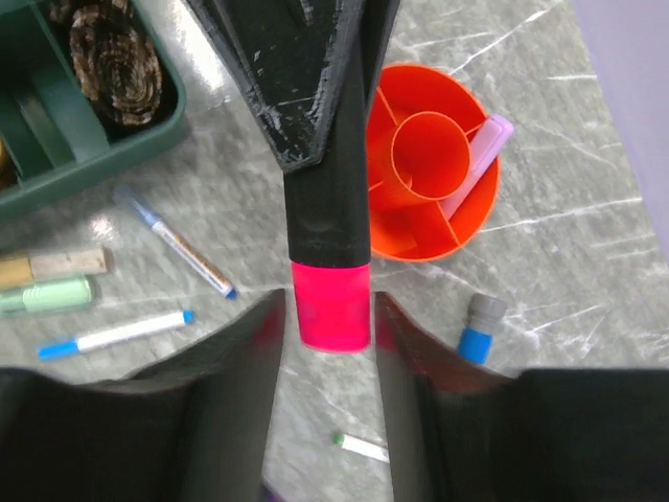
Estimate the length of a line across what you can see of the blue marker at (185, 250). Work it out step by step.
True span: about 13.7 cm
Endpoints: (116, 189), (236, 295)
Span in pixels = sqrt((236 - 116)^2 + (295 - 189)^2) = 160 px
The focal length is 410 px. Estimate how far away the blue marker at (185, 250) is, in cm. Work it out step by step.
Depth = focal length * true span / span in pixels = 410 * 13.7 / 160 = 35.1 cm
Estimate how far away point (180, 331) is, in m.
0.365
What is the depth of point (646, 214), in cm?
47.5
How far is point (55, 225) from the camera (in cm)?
34.1
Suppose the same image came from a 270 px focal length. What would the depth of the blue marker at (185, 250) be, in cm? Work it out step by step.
Depth = focal length * true span / span in pixels = 270 * 13.7 / 160 = 23.1 cm
